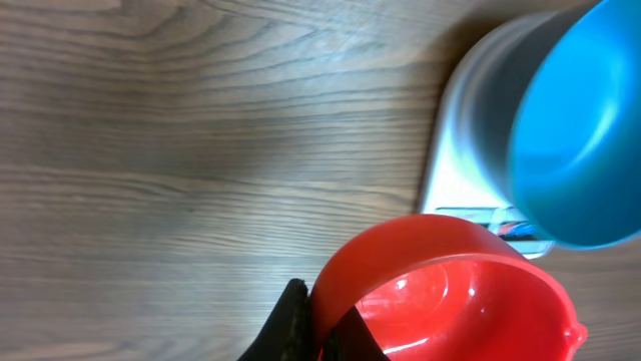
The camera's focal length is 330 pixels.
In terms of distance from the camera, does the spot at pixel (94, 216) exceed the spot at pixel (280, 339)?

Yes

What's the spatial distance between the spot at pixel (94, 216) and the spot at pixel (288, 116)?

About 17.0 cm apart.

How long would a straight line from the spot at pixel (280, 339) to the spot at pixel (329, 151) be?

That's roughly 21.8 cm.

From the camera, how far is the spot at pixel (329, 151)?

I'd say 27.1 cm.

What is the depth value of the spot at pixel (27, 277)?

Roughly 25.7 cm.

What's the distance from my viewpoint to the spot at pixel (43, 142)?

It's about 22.8 cm away.

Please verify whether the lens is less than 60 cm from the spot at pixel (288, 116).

Yes

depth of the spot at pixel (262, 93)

About 24.6 cm from the camera.

